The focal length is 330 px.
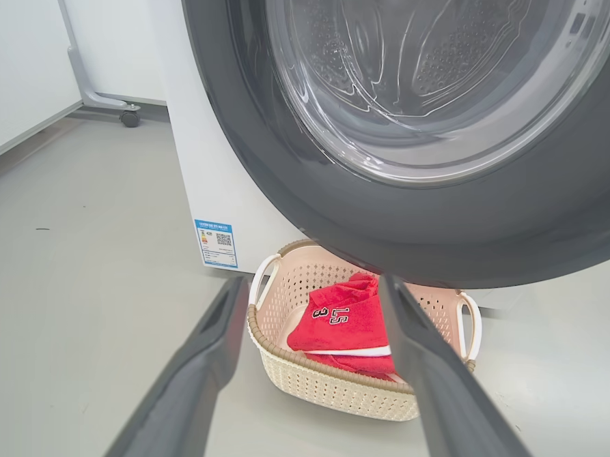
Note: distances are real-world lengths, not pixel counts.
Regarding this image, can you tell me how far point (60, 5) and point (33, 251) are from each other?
0.800 meters

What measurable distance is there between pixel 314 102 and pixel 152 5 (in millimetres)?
219

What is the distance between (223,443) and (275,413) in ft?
0.242

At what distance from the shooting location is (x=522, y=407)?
48.5cm

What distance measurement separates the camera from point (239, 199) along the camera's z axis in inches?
20.98

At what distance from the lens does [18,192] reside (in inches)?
30.60

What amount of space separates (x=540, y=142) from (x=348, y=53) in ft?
0.788

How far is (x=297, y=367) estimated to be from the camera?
0.372 meters

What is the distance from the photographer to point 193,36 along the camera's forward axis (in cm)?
39.1

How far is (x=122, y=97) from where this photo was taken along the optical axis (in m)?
1.122

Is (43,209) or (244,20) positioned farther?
(43,209)

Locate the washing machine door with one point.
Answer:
(484, 241)

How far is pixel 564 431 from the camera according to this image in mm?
466

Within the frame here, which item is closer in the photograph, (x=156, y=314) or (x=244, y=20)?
(x=244, y=20)

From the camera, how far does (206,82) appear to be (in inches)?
16.51

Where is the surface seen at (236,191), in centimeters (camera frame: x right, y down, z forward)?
(-10.5, -5.8, 52.5)

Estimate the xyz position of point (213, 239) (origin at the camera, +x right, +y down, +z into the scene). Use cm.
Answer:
(-16.1, 2.0, 59.1)

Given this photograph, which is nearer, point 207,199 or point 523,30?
point 523,30
